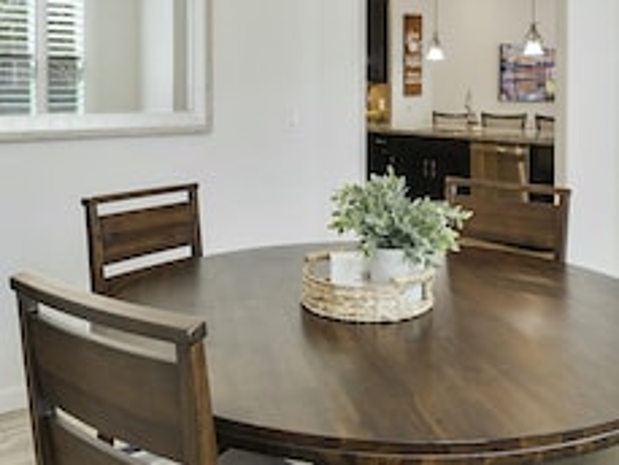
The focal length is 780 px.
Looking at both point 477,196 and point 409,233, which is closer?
point 409,233

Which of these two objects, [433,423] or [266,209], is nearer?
[433,423]

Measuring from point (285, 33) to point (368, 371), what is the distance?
2.57 m

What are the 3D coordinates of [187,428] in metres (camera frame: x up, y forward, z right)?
(-0.25, 1.10, -0.16)

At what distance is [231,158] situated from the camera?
367cm

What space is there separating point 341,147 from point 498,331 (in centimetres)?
236

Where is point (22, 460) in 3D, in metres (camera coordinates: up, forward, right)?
(-0.74, 2.85, -0.96)

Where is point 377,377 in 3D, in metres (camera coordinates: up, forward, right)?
(-0.25, 1.46, 0.13)

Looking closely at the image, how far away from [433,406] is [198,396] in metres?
0.44

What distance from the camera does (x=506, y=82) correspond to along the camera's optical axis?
894 centimetres

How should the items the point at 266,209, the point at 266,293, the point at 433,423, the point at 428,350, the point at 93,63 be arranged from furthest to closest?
the point at 266,209
the point at 93,63
the point at 266,293
the point at 428,350
the point at 433,423

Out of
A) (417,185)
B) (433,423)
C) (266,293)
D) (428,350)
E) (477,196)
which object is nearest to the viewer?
(433,423)

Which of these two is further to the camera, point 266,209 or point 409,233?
point 266,209

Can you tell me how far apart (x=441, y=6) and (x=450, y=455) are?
8.08 m

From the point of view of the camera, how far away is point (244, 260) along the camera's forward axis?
2317 mm

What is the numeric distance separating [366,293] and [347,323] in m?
0.08

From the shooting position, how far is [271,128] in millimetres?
3770

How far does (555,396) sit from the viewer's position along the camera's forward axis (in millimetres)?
1363

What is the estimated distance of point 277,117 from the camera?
378cm

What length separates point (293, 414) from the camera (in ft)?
4.30

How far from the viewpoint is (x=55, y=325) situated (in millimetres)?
1253

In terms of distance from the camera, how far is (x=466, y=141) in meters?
6.71

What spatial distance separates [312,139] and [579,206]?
1.35 meters
